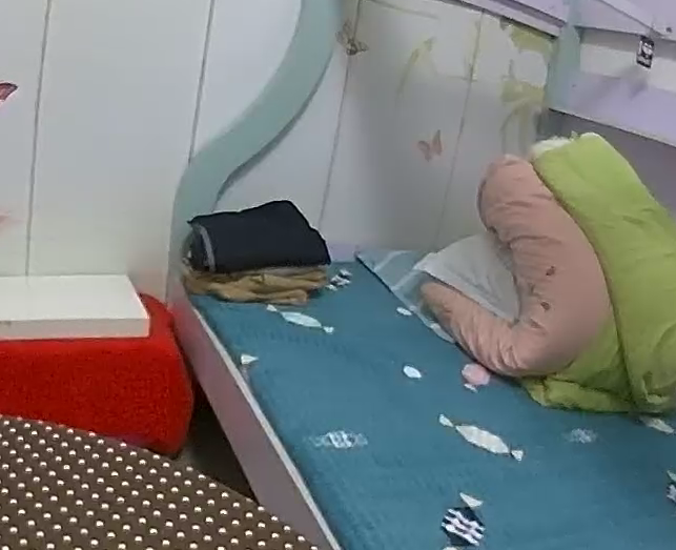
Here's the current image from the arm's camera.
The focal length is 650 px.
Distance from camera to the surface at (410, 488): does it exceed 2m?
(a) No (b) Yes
a
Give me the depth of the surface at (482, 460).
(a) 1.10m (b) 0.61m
a
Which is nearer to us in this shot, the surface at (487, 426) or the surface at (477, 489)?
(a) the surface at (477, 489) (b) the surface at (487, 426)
a
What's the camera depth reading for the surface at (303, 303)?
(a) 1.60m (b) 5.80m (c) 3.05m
a
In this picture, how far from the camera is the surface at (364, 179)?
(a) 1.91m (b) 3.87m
a
